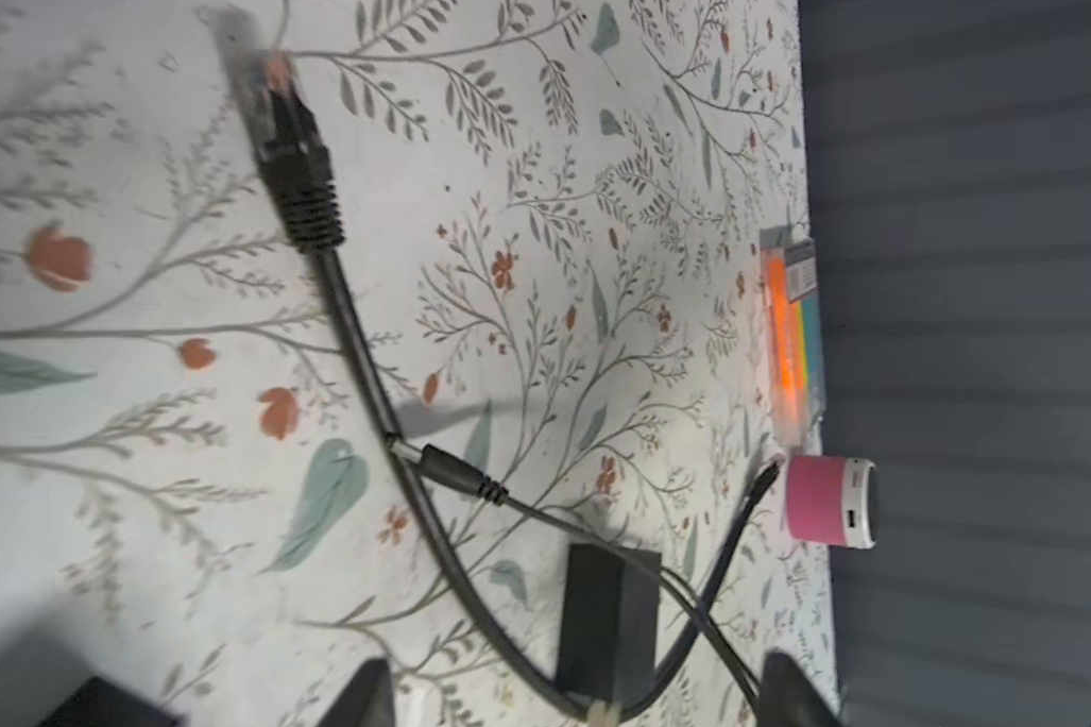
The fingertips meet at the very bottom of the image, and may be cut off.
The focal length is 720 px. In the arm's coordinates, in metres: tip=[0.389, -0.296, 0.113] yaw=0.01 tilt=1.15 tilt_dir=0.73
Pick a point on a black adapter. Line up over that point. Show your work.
Black adapter: pixel (612, 598)
Spot straight below the gripper: (148, 612)
Gap right in the image: about 0.158 m
Gap up in the image: about -0.024 m
Image right, in the arm's axes = (cos(yaw), sin(yaw)) = (cos(0.01), sin(0.01)) = (1.000, 0.010)
Image up, in the arm's axes = (-sin(yaw), cos(yaw)) = (-0.010, 1.000)
Move = gap right * image right + gap up * image up = 0.158 * (1.000, 0.010) + (-0.024) * (-0.010, 1.000) = (0.158, -0.022) m
Goal = tip + move = (0.389, -0.296) + (0.158, -0.022) = (0.547, -0.318) m
Distance to move = sqrt(0.158^2 + (-0.022)^2) = 0.160 m
Lined up already (within 0.02 m)? 0.160 >= 0.02, so no
